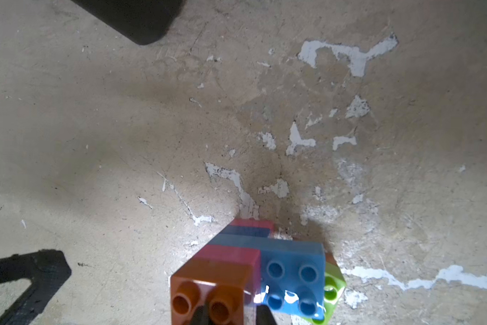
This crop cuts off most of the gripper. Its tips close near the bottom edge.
How should I move, left or right, to get my gripper in line with the lego located at 293,261?

right

How far must the jaws travel forward to reach the level of the lego located at 293,261 in millimeters?

31

